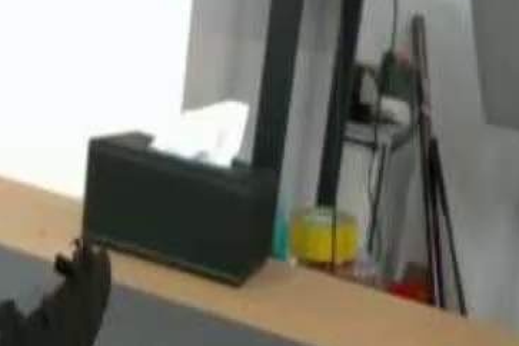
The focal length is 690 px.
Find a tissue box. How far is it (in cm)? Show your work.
Position in the image: (199, 218)
Opposite edges: (87, 179), (273, 234)
Size in pixels = sqrt((273 - 87)^2 + (234 - 179)^2) = 194 px
Actual size: about 21.8 cm
Distance from the camera = focal length * actual size / size in pixels = 690 * 21.8 / 194 = 77.5 cm
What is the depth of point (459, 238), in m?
3.18
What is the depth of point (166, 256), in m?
0.78
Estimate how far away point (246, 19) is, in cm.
107.3
